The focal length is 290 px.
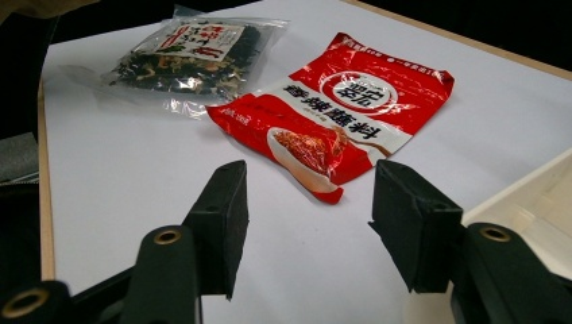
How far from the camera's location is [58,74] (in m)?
0.374

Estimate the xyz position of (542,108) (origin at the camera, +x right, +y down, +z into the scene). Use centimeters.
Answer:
(25.6, -5.3, 29.0)

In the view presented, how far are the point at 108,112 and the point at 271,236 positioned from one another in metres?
0.234

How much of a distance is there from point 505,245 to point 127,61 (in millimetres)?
396

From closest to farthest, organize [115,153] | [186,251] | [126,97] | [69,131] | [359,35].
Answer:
1. [186,251]
2. [115,153]
3. [69,131]
4. [126,97]
5. [359,35]

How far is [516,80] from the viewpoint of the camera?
1.085 ft

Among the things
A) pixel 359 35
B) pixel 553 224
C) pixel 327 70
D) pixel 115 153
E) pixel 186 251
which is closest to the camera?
pixel 186 251

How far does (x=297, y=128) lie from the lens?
0.235 m

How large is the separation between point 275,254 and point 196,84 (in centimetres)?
20.5

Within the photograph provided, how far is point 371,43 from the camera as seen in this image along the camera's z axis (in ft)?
1.360

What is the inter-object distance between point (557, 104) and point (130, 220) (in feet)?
1.334

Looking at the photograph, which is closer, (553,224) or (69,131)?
(553,224)

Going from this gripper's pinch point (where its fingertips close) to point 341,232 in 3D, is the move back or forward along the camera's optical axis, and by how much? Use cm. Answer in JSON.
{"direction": "forward", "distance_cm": 8.2}

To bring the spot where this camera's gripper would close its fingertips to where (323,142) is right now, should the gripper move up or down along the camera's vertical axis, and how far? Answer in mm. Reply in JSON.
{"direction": "up", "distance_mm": 21}

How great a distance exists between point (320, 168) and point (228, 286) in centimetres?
14.9

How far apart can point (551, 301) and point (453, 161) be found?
0.214 metres

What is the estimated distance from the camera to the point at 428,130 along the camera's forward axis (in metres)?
0.271

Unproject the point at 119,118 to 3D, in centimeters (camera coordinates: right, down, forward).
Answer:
(-17.0, -4.5, 29.9)

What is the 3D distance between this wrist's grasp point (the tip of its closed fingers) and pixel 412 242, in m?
0.046

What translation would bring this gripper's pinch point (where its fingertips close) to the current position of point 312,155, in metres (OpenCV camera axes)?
(0.011, -0.011, 0.106)

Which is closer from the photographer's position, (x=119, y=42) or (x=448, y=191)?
(x=448, y=191)

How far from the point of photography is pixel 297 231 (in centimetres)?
19.6

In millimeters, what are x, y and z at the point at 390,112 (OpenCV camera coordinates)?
(102, -48, 286)

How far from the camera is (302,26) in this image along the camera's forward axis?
470 mm

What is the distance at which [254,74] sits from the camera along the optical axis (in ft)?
1.118

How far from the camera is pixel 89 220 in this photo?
20.9cm

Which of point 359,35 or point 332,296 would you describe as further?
point 359,35
